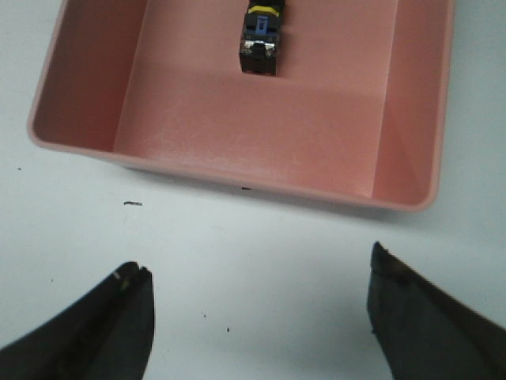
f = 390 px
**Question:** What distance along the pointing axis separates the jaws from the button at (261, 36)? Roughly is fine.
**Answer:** It's 0.23 m.

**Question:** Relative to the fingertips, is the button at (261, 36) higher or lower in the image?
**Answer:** The button at (261, 36) is higher in the image.

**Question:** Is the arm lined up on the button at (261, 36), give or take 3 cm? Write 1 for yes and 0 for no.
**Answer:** 0

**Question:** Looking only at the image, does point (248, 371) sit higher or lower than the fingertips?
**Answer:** In the image, point (248, 371) appears lower than the fingertips.

